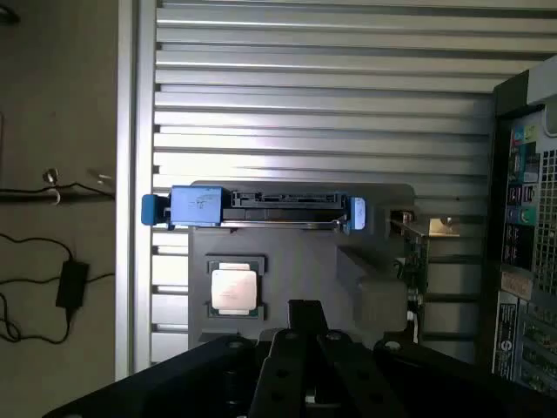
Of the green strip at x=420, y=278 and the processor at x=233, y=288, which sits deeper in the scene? the processor
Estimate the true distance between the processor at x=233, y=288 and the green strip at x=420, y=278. 162 mm
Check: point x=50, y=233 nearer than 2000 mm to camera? yes
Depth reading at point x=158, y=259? 342 mm
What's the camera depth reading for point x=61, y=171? 1186 mm
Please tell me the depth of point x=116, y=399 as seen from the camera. 76 mm
